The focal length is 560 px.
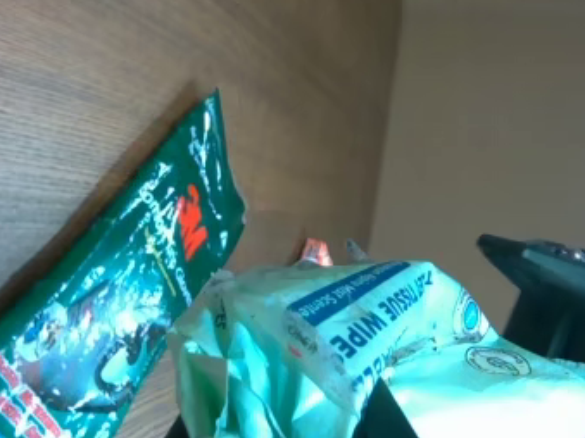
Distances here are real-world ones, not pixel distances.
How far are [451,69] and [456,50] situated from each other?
0.105 feet

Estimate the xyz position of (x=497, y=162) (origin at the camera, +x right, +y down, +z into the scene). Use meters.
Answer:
(0.324, -0.089, 0.880)

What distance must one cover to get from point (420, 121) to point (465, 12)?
0.627 feet

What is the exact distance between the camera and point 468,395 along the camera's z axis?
0.11m

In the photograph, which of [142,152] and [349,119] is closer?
[142,152]

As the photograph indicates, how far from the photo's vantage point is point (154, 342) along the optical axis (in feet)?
1.22

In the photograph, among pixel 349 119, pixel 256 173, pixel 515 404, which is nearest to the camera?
pixel 515 404

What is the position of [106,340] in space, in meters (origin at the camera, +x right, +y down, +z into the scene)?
(-0.109, 0.071, 0.330)

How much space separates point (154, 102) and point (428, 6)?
0.71 meters

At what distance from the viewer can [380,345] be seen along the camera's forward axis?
0.304 ft

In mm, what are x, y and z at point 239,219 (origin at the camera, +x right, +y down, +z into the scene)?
(-45, 0, 475)

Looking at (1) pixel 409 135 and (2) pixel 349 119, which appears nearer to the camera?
(2) pixel 349 119

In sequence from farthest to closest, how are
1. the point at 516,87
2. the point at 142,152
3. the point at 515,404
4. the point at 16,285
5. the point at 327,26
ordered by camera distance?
the point at 516,87, the point at 327,26, the point at 142,152, the point at 16,285, the point at 515,404

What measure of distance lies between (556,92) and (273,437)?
0.90 metres

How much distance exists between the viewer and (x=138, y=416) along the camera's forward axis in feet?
1.31

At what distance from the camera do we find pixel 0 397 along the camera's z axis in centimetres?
26.7

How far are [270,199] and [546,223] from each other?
507 mm

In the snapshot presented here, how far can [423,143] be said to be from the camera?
0.92 m

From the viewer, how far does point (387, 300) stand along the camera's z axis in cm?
10.4

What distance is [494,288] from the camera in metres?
0.87

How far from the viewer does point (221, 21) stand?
1.376 ft

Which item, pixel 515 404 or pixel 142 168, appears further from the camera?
pixel 142 168

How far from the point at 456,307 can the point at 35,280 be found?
24.0cm
